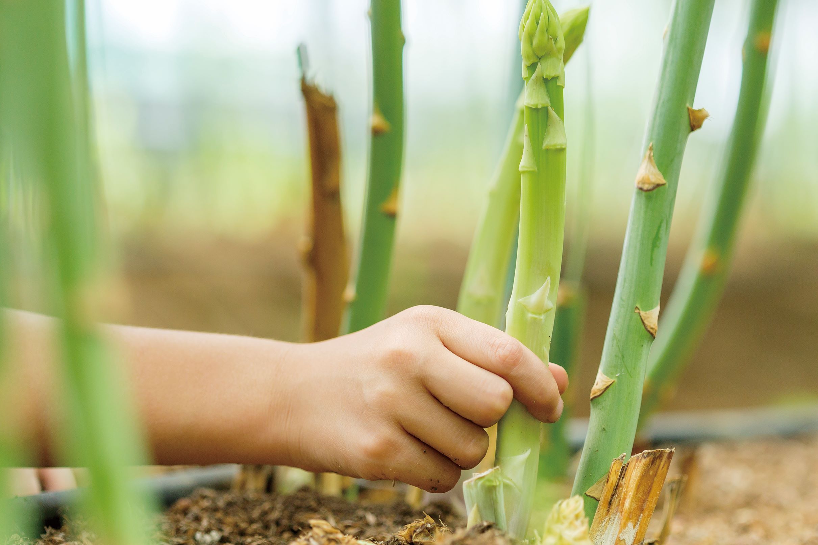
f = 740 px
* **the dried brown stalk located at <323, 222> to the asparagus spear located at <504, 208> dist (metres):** 0.10
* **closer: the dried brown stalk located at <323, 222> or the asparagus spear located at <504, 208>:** asparagus spear
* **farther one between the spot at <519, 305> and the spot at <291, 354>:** spot at <291, 354>
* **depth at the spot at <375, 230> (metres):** 0.28
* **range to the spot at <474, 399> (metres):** 0.21
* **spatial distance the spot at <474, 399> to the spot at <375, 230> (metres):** 0.09
